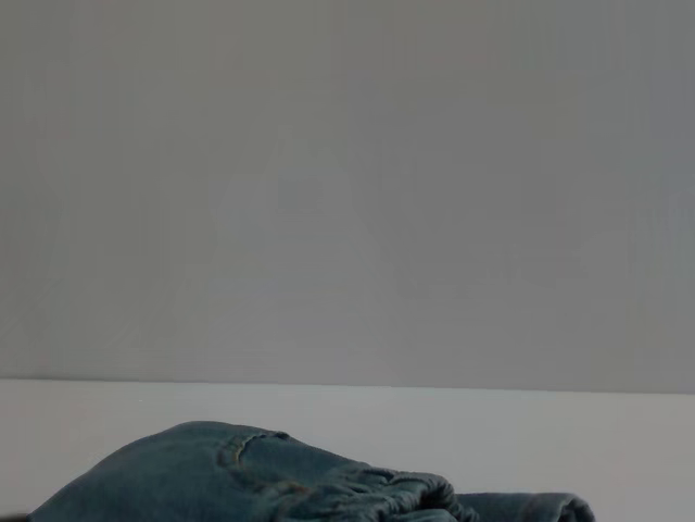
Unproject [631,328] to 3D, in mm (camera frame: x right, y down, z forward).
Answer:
(176, 42, 421)

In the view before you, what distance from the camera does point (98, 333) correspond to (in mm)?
652

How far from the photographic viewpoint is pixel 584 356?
0.441 metres

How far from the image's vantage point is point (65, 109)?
1.823ft

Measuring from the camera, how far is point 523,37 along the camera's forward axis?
38.3 cm

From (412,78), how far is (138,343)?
1.237ft

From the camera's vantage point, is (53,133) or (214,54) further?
(53,133)

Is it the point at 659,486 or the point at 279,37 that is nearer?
the point at 659,486

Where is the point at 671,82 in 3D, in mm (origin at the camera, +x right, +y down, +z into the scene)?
(172, -98, 360)

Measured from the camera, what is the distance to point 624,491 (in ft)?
1.093

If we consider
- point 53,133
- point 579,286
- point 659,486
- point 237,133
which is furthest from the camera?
point 53,133

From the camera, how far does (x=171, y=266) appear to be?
1.887 ft

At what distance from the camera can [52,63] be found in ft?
1.777

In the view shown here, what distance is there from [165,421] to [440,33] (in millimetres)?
363

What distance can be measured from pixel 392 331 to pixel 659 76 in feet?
0.814

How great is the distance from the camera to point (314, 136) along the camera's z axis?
1.525 feet

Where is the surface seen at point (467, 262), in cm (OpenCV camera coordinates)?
(7.8, 0.0, 45.2)

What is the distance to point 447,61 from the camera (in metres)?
0.405

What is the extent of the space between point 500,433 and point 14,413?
46.2cm

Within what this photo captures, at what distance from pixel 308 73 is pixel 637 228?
234 millimetres

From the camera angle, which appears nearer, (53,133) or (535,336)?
(535,336)

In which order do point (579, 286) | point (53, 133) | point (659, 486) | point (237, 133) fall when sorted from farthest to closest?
point (53, 133) → point (237, 133) → point (579, 286) → point (659, 486)

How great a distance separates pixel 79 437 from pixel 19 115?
0.283 metres
